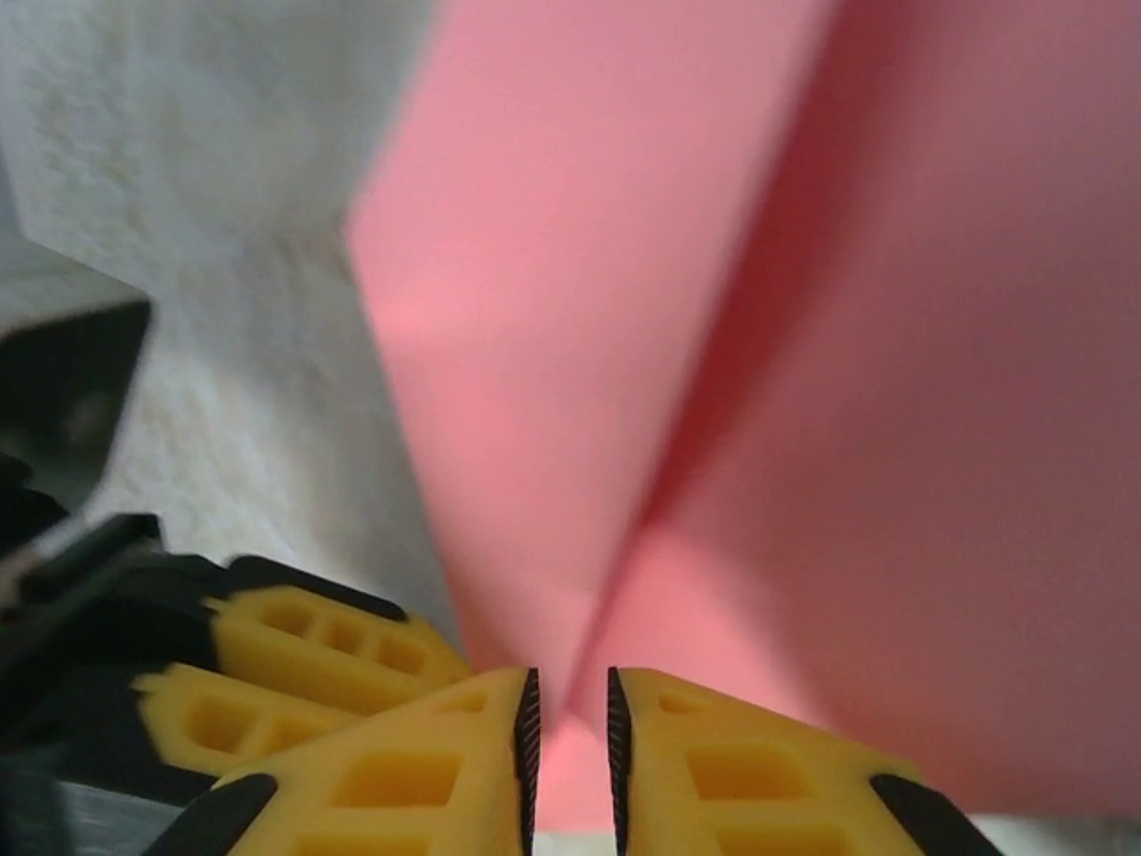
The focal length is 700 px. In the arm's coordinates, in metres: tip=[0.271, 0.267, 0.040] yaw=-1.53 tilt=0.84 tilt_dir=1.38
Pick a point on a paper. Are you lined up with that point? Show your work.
Paper: at (749, 357)
Going straight down, the gripper lands at: (707, 622)
Error right in the image: about 0.005 m
Error up in the image: about 0.043 m
Image right, in the arm's axes = (cos(yaw), sin(yaw)) = (cos(-1.53), sin(-1.53)) = (0.041, -0.999)
Image up, in the arm's axes = (-sin(yaw), cos(yaw)) = (0.999, 0.041)
Move = error right * image right + error up * image up = 0.005 * (0.041, -0.999) + 0.043 * (0.999, 0.041) = (0.043, -0.003) m
Goal = tip + move = (0.271, 0.267) + (0.043, -0.003) = (0.314, 0.264) m
Length of the move = sqrt(0.043^2 + (-0.003)^2) = 0.043 m
Lined up (within 0.02 m)? 0.043 >= 0.02, so no
